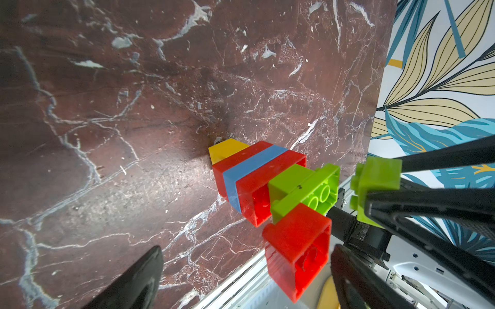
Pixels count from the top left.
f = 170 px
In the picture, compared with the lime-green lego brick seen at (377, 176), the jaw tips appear lower.
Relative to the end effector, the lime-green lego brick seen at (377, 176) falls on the right.
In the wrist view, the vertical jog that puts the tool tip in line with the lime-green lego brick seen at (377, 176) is 3 centimetres up.
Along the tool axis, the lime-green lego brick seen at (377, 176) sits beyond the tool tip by 3 centimetres.
